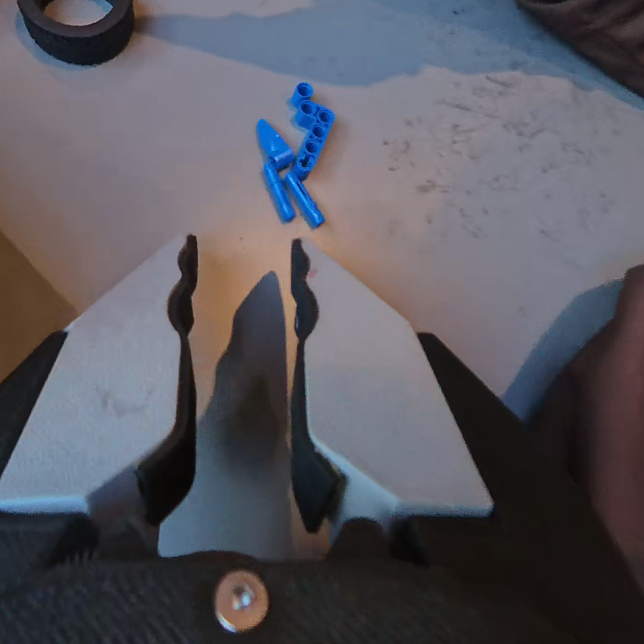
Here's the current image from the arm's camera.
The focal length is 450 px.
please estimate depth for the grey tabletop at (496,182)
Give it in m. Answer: 0.210 m.
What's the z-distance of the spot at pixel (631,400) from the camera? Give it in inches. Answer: 6.7 in.
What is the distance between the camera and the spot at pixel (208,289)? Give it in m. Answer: 0.159 m.
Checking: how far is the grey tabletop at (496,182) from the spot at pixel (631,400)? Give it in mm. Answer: 98 mm.
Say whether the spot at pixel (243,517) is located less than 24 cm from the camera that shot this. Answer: Yes.
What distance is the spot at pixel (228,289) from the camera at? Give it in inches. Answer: 6.4 in.
